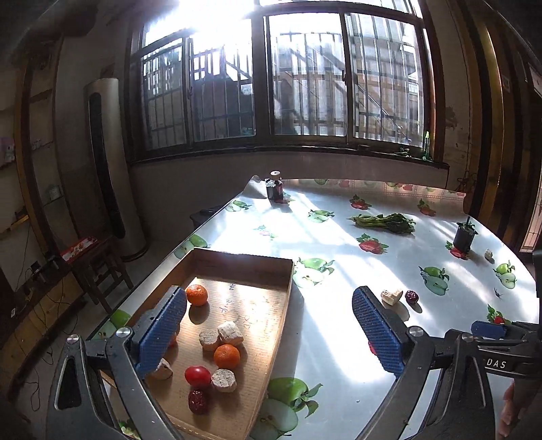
From where this photo was taken, how far away is the spot at [443, 170]?

approx. 105.0cm

From where this photo was taken, how far away is the beige chunk at [163, 369]?

approx. 18.4cm

From where this photo was taken, how far away is the spot at [262, 392]?

approx. 16.0cm

From where this photo was taken, how far away is the spot at [339, 307]?

approx. 29.8cm

From where this photo was taken, how far away is the spot at [351, 69]?

approx. 103.5cm

From where this photo was taken, how far away is the spot at [219, 63]?

approx. 122.5cm

